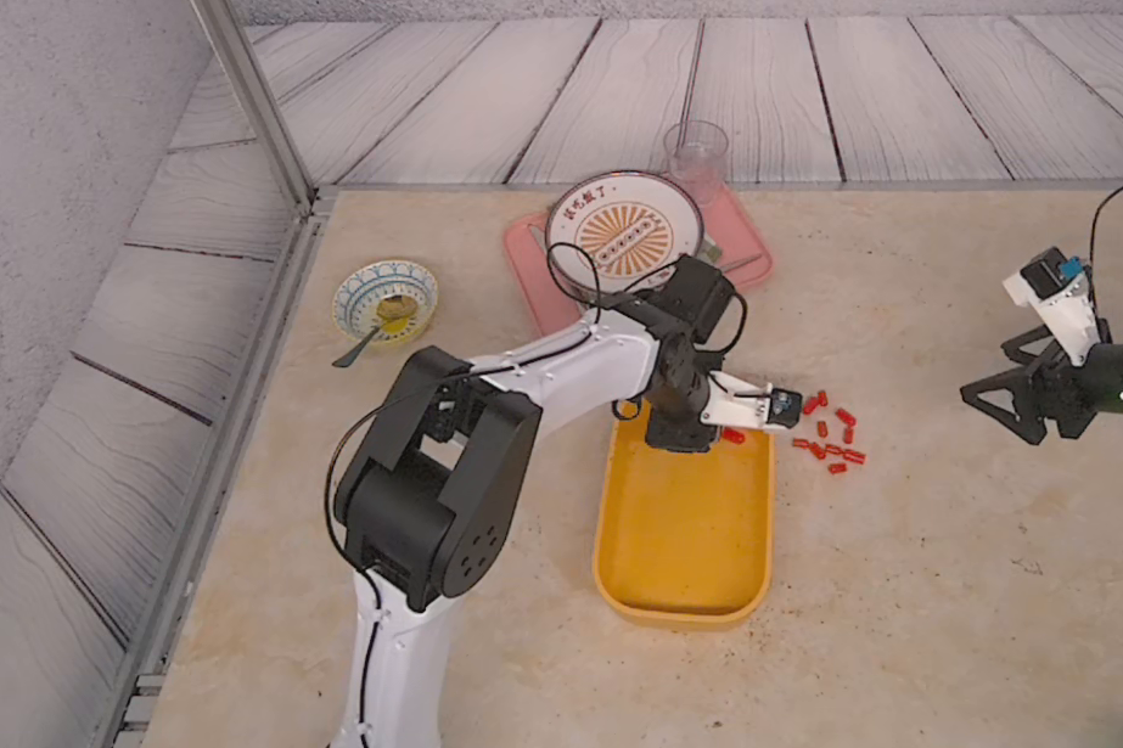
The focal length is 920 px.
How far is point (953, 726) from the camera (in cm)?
80.8
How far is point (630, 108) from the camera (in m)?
1.175
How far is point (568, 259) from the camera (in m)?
1.138
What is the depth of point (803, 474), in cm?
96.9
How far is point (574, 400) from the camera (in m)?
0.638
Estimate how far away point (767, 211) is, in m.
1.216
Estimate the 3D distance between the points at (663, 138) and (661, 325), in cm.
49.2
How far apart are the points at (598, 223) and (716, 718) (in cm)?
59.6
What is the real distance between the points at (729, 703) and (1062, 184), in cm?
82.7
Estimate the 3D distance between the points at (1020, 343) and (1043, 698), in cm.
31.7
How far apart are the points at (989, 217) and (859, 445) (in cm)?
40.2
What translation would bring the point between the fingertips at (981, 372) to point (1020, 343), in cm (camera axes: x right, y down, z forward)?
3.9, -2.6, 0.9
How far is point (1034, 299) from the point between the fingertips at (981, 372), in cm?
11.1
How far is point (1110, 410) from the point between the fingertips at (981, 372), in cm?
12.4
